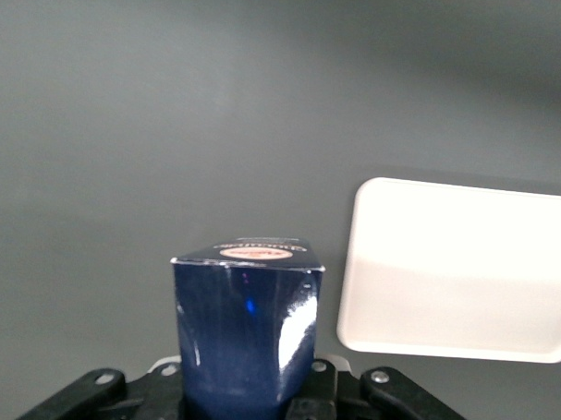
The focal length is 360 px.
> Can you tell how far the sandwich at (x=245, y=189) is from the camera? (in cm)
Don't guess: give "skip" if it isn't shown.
skip
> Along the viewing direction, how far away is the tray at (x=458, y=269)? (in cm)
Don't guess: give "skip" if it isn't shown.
Somewhere near 52.1 cm.
